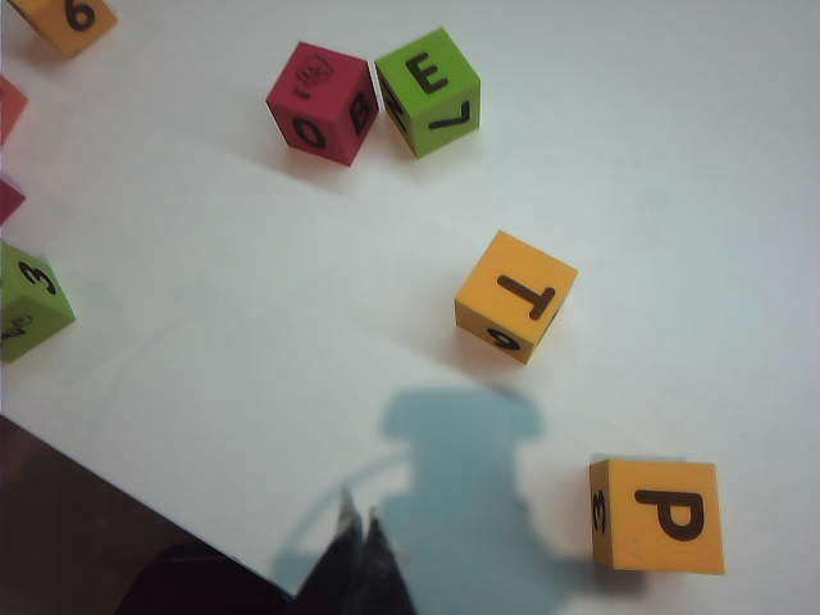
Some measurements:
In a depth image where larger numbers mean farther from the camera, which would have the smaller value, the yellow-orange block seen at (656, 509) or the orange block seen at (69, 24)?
the yellow-orange block
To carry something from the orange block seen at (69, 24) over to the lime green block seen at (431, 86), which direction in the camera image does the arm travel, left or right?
right
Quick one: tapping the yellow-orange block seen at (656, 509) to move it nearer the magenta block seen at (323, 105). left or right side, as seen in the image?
right
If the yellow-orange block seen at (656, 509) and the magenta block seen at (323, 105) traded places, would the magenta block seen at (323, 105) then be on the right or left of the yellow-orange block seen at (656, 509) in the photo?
right
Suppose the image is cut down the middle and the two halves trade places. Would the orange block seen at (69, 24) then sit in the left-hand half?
no
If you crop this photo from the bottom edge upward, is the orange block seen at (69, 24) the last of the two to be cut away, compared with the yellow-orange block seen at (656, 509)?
yes
